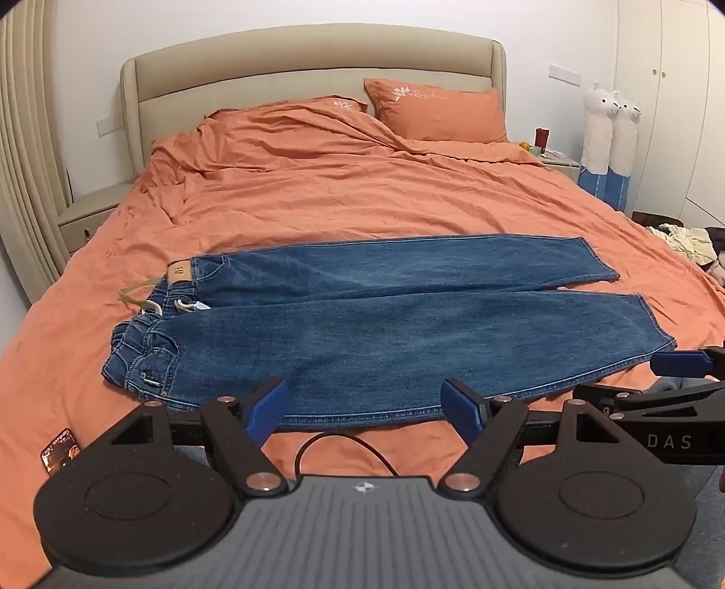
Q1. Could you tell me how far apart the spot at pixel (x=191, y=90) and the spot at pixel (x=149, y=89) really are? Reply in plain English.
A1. Estimated: 0.23 meters.

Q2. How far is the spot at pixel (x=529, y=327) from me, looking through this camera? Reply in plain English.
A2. The spot at pixel (x=529, y=327) sits about 0.50 meters away.

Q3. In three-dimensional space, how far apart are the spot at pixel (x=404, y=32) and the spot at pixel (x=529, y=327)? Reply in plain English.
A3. They're about 1.60 meters apart.

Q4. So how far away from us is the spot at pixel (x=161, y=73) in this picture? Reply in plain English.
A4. It's 1.11 meters away.

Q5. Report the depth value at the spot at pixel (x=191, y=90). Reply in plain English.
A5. That's 1.22 meters.

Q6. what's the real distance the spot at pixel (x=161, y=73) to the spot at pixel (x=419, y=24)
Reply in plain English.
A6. I'd say 1.34 meters.

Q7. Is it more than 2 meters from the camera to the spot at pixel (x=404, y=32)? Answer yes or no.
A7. no

